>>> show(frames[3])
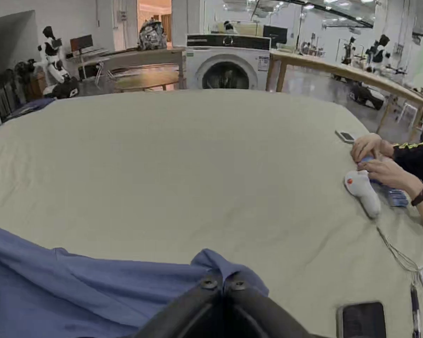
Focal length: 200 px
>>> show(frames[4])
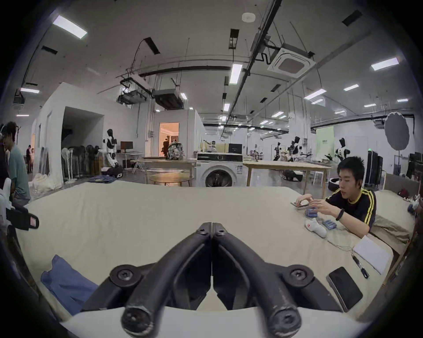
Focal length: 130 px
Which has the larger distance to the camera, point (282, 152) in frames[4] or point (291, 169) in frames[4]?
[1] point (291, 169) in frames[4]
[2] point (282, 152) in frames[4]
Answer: 2
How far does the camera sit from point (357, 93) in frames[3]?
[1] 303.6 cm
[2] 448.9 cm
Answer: 1
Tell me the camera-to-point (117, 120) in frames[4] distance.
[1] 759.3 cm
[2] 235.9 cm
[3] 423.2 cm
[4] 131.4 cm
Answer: 3
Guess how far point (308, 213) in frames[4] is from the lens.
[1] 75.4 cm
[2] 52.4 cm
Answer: 2
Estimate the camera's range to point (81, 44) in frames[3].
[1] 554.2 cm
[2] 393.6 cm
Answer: 2
